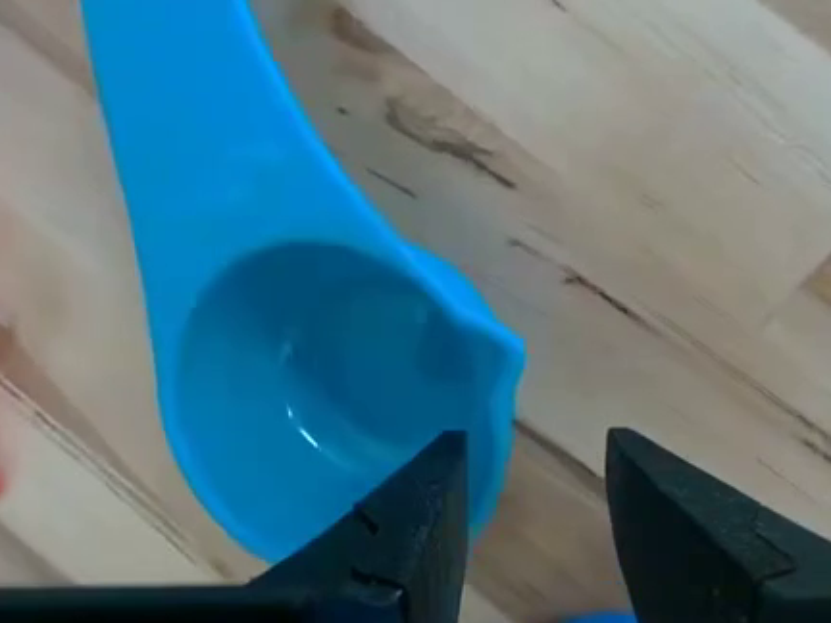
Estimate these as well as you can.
<question>Give me the side offset to the teal measuring cup, measured from the fingertips.
A) 4.4 cm right
B) 4.4 cm left</question>
<answer>B) 4.4 cm left</answer>
<question>The teal measuring cup: still ahead of the fingertips after they advance 1 cm in the direction they face?
A) No
B) Yes</question>
<answer>B) Yes</answer>
